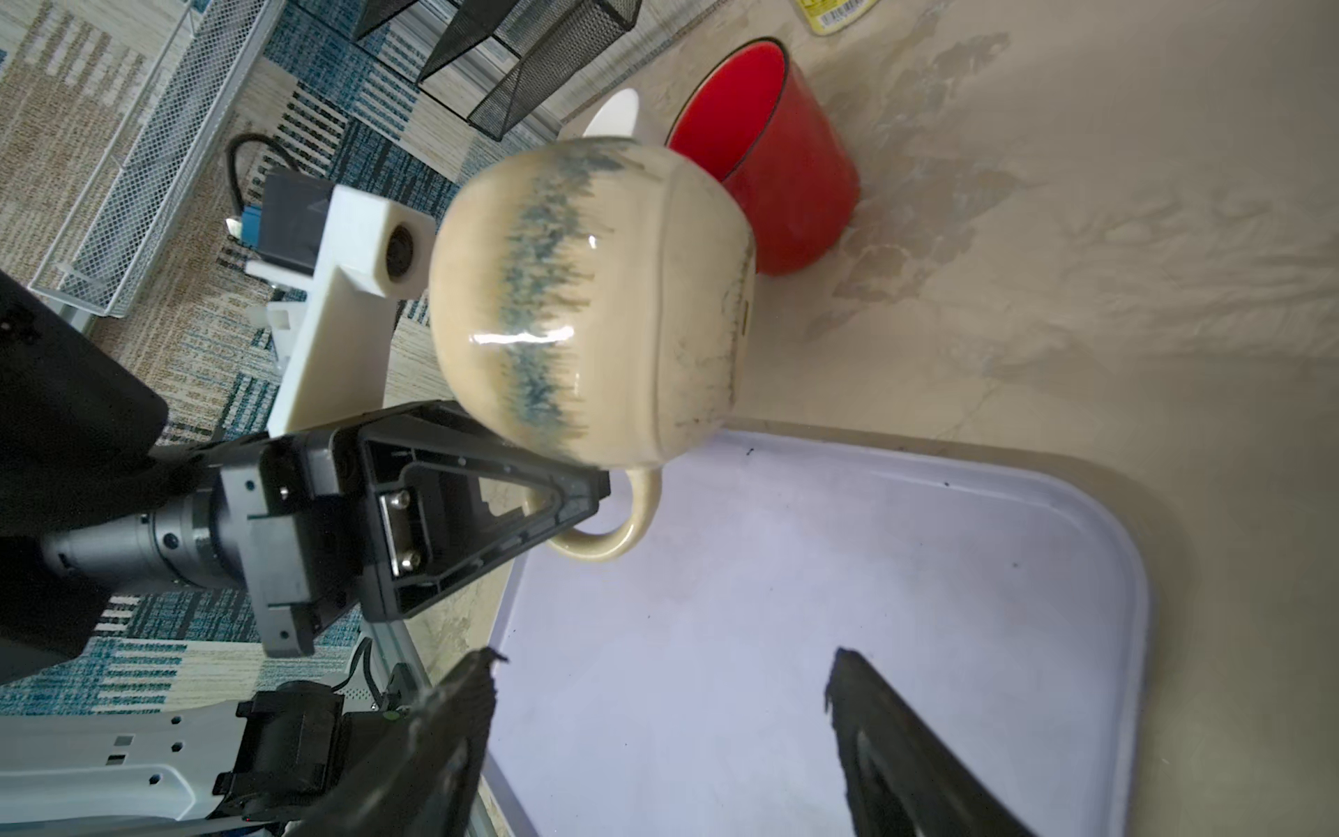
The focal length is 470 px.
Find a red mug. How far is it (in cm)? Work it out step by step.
Pixel: (783, 193)
Endpoints: (709, 74), (833, 244)
Span in the image = sqrt((833 - 709)**2 + (244 - 74)**2) = 210 px
Real span ~ 11.7 cm
Depth = focal length * real span / span in the image = 470 * 11.7 / 210 = 26.2 cm
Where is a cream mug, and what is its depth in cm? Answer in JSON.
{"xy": [593, 254], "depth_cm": 11.0}
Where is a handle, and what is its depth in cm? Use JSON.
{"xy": [588, 547], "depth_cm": 17.7}
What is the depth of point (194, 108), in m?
0.53
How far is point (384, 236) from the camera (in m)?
0.16
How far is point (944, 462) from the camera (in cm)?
18.8
